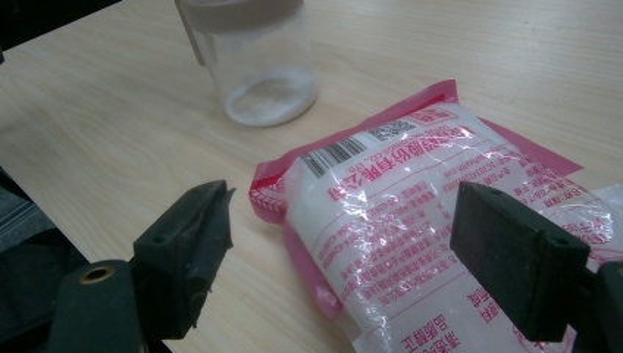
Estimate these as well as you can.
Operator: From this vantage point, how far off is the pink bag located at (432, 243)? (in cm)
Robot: 12.5 cm or so.
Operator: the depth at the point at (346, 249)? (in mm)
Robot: The depth is 124 mm.
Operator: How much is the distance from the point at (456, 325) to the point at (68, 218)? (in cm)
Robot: It comes to 23.4 cm.
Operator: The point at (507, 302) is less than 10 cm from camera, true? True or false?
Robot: True.
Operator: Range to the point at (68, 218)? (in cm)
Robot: The depth is 20.9 cm.
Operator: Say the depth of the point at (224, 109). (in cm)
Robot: It's 26.2 cm away.
